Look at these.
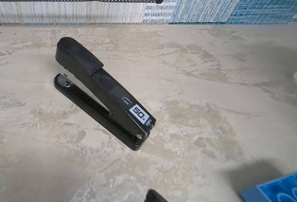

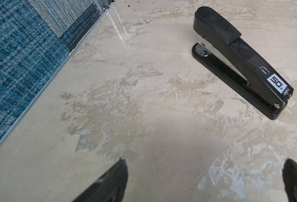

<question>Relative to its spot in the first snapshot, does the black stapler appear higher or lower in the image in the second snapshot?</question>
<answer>higher</answer>
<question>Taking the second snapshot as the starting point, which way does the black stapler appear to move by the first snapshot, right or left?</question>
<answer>left</answer>
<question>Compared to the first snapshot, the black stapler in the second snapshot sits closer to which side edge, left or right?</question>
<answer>right</answer>
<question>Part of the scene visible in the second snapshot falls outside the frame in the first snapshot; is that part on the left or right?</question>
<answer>left</answer>
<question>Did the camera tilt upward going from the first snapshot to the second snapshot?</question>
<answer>no</answer>
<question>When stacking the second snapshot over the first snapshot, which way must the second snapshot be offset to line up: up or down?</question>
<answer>down</answer>
